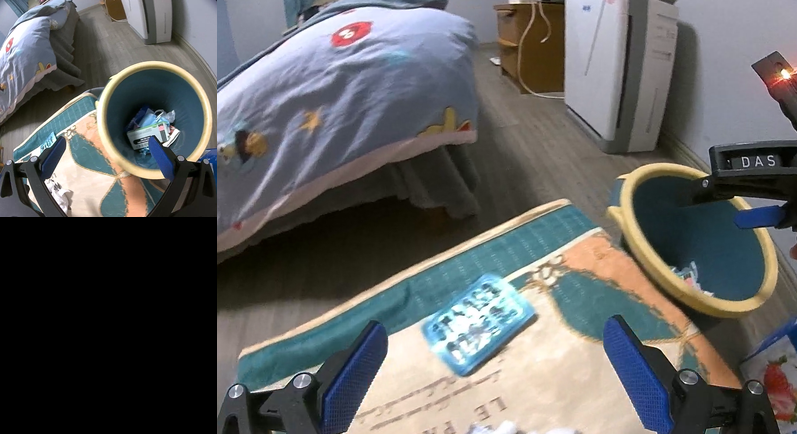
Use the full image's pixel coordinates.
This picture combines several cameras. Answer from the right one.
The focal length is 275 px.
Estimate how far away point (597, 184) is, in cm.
74.6
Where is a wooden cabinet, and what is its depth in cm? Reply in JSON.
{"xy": [532, 41], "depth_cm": 101.7}
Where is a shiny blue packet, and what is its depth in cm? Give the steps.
Position in the image: (478, 330)
Endpoints: (436, 355), (517, 291)
Size in pixels = sqrt((517 - 436)**2 + (355 - 291)**2) = 103 px
Actual size ~ 10.0 cm
Distance = focal length * actual size / size in pixels = 275 * 10.0 / 103 = 26.7 cm
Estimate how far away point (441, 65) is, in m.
0.324
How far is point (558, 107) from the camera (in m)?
1.127
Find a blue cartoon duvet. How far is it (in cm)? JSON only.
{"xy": [317, 98], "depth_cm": 32.9}
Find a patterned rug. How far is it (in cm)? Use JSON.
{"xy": [590, 263], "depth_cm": 28.9}
